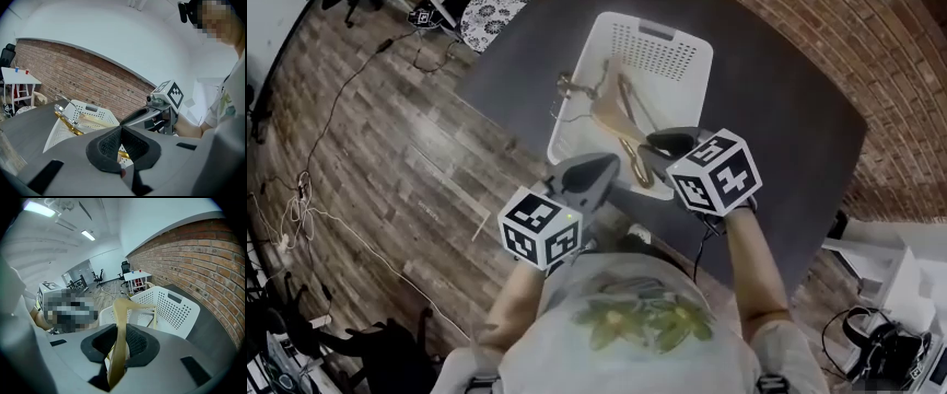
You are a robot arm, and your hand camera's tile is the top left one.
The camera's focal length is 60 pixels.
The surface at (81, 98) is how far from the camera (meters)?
About 0.747 m.
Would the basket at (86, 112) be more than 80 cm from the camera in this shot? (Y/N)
N.
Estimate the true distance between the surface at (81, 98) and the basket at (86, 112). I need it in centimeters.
About 51.8 cm.
